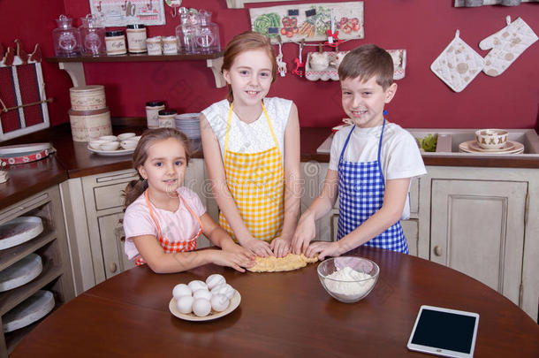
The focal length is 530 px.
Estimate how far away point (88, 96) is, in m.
2.801
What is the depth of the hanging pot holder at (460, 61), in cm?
260.0
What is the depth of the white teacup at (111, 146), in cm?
253.3
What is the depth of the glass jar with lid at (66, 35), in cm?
290.6
